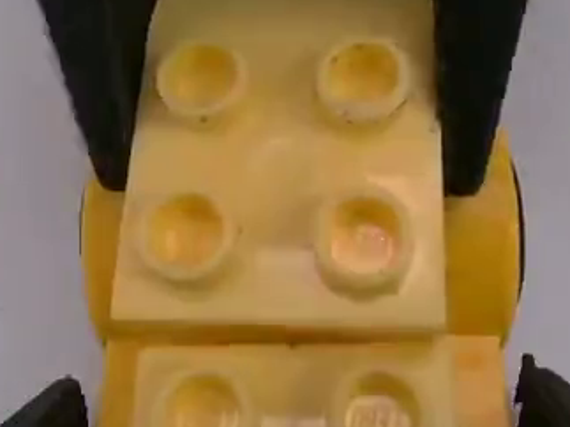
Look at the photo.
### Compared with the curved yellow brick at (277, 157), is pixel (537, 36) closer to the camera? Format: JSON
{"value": false}

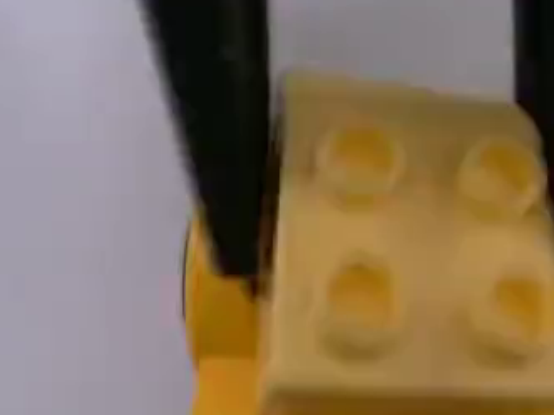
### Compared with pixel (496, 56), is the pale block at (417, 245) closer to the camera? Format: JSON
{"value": true}

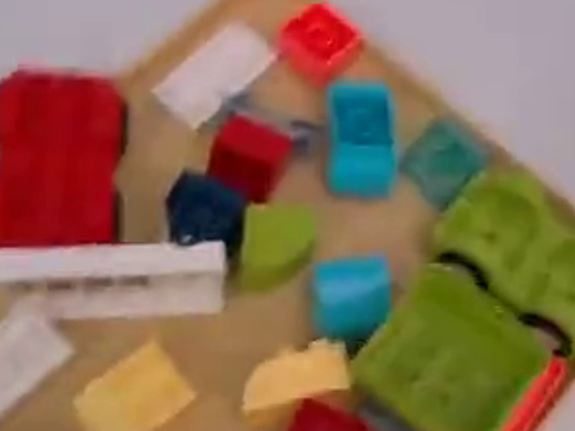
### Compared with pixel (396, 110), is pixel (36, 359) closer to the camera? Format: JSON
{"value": true}

